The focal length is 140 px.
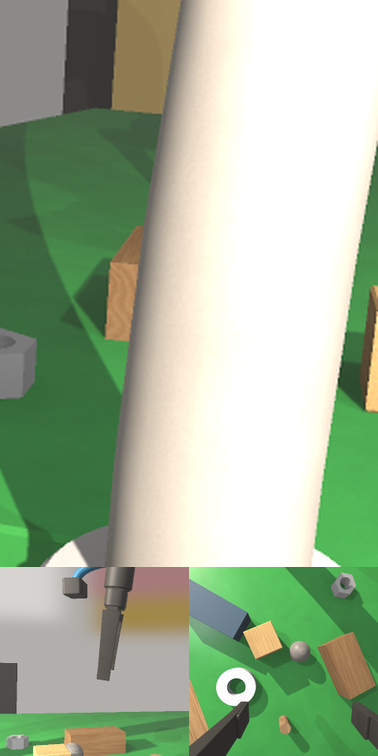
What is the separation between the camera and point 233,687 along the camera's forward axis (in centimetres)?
26.2

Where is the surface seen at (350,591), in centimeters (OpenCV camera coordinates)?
(13.2, -13.8, 26.3)

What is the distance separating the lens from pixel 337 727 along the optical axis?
0.287 metres

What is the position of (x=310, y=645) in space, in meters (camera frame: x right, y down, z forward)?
(0.057, -0.034, 0.277)

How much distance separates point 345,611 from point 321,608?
5.4 centimetres

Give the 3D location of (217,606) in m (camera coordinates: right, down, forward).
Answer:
(-0.102, -0.086, 0.215)

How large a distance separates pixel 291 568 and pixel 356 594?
14.8 cm

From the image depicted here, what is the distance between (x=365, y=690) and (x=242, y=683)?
231 mm

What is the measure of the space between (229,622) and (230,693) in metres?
0.123

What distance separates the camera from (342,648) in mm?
241

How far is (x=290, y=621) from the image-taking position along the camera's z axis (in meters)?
0.272

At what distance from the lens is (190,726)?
0.909 m

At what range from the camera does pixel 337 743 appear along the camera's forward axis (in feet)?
0.942

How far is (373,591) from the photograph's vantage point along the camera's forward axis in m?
0.291

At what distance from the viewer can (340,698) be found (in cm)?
28.6

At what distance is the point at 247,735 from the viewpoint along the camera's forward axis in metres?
0.266
